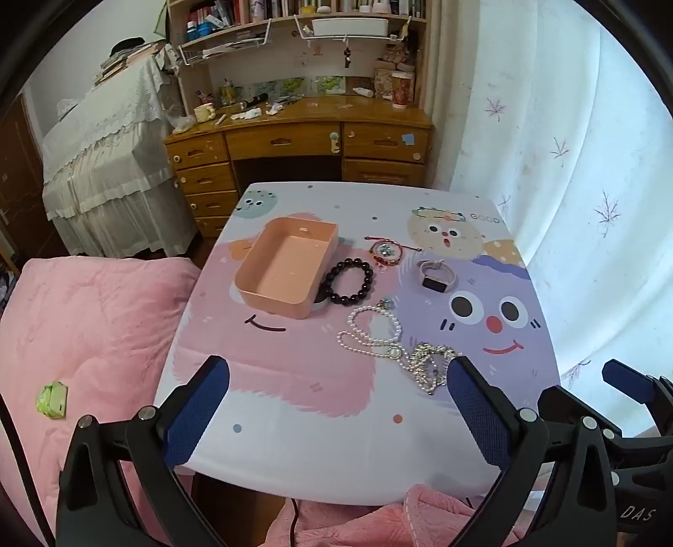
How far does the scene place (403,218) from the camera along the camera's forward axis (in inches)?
21.17

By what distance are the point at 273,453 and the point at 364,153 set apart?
1.009 meters

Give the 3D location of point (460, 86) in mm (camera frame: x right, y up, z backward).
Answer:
(368, 581, -520)

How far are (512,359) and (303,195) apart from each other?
0.563 m

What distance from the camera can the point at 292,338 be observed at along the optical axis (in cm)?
37.7

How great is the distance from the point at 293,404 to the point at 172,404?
277 millimetres

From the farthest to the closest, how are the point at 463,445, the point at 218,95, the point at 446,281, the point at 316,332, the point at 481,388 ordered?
1. the point at 218,95
2. the point at 446,281
3. the point at 316,332
4. the point at 463,445
5. the point at 481,388

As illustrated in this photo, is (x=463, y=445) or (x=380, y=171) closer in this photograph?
(x=463, y=445)

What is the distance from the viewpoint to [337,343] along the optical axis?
1.217 ft

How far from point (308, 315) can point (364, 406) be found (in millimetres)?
162

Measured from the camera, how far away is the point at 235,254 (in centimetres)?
48.7

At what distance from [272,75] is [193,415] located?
1.597 meters

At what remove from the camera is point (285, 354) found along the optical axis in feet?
1.189

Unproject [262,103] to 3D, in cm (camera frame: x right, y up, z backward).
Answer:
(-36.8, 93.0, -104.5)

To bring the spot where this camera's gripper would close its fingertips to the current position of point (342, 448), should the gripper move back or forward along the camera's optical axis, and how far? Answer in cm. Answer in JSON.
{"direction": "forward", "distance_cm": 15.1}

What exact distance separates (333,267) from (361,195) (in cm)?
24.8

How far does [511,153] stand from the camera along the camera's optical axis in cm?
46.7

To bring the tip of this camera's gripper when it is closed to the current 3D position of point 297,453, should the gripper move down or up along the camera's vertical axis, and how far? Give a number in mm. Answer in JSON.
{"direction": "down", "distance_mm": 179}

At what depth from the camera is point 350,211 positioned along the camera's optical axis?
554mm

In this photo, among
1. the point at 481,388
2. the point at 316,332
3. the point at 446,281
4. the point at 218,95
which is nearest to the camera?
the point at 481,388

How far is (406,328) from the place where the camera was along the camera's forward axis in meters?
0.381

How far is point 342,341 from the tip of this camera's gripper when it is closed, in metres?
0.245

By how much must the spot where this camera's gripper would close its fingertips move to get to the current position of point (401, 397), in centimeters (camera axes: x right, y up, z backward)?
(9.0, -11.6, -18.8)

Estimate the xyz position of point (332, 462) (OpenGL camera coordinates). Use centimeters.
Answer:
(-0.3, -22.1, -27.0)

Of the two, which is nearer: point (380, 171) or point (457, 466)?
point (457, 466)

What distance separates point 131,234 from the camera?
1.233m
